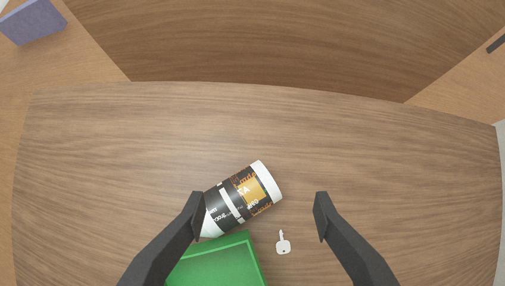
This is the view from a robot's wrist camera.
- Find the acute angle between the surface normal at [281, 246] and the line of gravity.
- 0°
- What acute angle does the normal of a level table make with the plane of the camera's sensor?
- 76°
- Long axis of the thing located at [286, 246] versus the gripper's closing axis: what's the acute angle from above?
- 82°
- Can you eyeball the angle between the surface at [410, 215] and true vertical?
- 90°
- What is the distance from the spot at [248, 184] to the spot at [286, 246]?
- 13.1 cm
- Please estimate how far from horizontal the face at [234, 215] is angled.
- 32°
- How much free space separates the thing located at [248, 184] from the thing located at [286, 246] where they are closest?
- 5.0 cm
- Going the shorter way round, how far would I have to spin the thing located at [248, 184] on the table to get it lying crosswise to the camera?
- 32°
